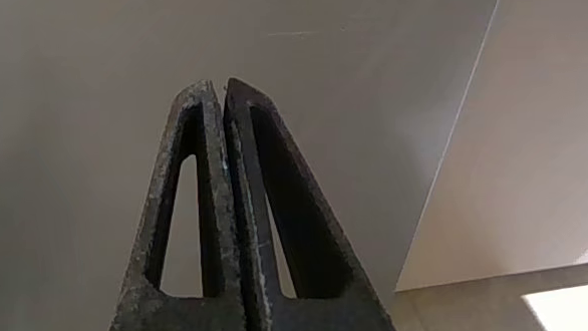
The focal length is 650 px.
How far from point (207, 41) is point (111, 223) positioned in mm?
246

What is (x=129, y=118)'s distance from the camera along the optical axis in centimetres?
60.9

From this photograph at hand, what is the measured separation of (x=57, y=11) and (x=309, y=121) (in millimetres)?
287

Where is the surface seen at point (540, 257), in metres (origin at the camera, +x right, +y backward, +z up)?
(0.416, -1.233, -0.155)

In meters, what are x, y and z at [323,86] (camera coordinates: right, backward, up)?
(0.027, -0.660, 0.079)

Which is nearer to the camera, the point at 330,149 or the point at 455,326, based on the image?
the point at 330,149

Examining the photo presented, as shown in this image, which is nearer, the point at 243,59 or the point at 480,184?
the point at 243,59

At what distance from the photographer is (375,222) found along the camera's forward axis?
2.763ft

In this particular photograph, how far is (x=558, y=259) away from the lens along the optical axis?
1.259m

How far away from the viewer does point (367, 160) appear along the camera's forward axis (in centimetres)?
75.9

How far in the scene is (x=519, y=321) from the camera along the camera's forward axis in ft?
4.096

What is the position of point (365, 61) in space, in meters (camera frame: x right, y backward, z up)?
(0.068, -0.656, 0.103)

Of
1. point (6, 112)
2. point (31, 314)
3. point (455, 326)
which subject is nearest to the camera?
point (6, 112)

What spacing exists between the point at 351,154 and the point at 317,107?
0.089m

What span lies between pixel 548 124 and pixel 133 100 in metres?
0.619

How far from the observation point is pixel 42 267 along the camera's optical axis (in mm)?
715

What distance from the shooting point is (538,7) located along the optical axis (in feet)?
2.638

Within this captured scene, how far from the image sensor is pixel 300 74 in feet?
2.101

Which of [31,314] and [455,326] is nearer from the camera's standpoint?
[31,314]

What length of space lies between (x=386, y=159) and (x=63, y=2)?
411mm

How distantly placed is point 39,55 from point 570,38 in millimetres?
645

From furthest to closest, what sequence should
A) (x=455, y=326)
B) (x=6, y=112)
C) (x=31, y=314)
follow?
(x=455, y=326)
(x=31, y=314)
(x=6, y=112)

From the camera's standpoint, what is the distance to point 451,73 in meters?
0.707
